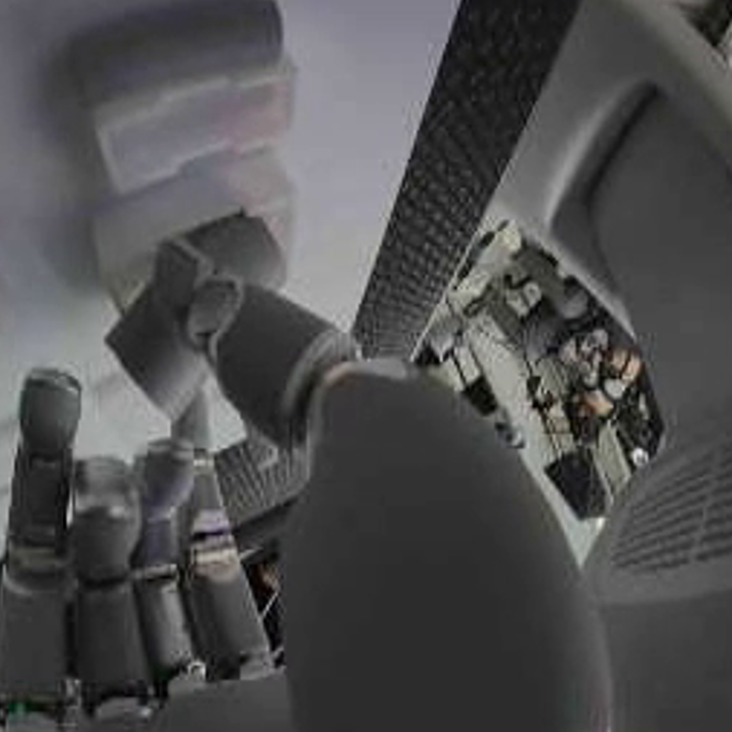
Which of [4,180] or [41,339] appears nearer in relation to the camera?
[4,180]

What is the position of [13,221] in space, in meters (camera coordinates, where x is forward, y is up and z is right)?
(0.081, 0.040, -0.099)

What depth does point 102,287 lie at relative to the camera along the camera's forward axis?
0.12m

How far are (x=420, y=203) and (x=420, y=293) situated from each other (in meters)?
0.10

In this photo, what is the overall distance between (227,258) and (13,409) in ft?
0.41

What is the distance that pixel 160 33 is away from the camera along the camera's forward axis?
0.239 ft

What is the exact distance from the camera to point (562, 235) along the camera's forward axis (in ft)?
1.05

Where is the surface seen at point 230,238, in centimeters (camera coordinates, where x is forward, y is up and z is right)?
(11.5, 3.3, -4.1)

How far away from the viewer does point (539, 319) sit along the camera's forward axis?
2.30 meters

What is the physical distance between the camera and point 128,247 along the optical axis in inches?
4.27

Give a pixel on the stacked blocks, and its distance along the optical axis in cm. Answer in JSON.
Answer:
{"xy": [186, 114], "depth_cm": 8.8}

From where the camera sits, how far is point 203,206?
11.5cm

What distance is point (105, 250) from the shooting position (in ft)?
0.34

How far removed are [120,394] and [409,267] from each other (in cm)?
18.7

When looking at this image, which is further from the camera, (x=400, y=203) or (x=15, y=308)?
(x=400, y=203)

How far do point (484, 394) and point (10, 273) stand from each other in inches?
57.64

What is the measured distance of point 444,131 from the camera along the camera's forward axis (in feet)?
0.57

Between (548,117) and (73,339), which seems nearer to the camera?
(73,339)
